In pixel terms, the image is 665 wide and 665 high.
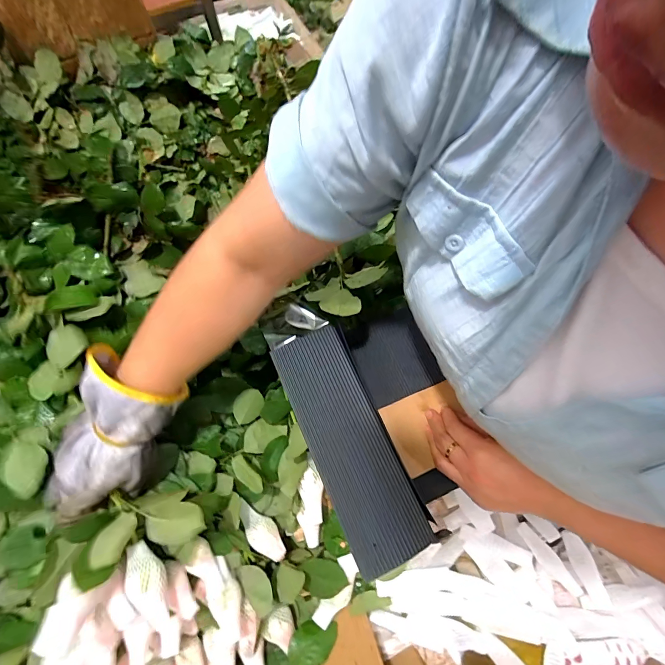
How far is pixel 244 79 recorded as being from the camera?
2.308 ft

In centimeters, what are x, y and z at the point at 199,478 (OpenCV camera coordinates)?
(-15.9, 17.5, 40.9)

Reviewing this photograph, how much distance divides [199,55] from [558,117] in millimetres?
777

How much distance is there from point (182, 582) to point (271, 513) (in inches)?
4.56

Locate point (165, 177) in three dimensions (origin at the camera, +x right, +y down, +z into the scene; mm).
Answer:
(-297, -276, 607)

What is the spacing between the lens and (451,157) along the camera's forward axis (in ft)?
0.611

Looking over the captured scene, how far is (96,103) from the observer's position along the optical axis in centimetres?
60.1

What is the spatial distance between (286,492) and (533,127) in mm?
403

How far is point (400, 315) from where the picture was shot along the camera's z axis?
42.7cm

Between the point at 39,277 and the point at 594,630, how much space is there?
0.839 meters

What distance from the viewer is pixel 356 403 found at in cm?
35.1

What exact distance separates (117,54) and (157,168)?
21.0 centimetres

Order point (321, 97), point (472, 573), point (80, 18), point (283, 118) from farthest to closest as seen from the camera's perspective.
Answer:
point (80, 18) → point (472, 573) → point (283, 118) → point (321, 97)

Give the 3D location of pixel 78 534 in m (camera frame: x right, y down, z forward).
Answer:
(-0.243, 0.193, 0.326)

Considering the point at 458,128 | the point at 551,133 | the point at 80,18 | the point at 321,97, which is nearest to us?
the point at 551,133

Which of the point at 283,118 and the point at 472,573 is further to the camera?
the point at 472,573

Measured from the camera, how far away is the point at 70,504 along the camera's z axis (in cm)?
32.9

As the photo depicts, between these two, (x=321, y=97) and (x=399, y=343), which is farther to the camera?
(x=399, y=343)

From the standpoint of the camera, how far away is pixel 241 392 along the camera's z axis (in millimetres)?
440

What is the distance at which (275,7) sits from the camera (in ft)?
4.967

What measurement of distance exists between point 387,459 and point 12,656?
16.83 inches

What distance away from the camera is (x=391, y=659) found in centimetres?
42.4

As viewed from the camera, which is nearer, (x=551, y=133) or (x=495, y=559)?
(x=551, y=133)
